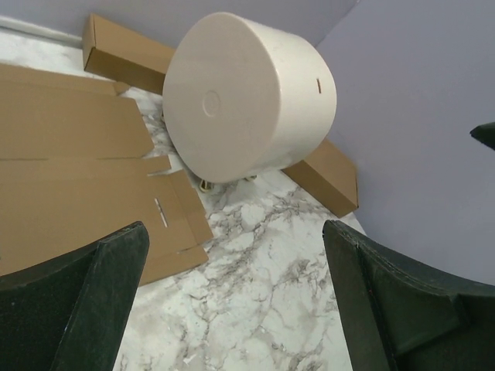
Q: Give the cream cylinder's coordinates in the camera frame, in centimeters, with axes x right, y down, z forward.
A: (0.0, -12.5, 39.9)
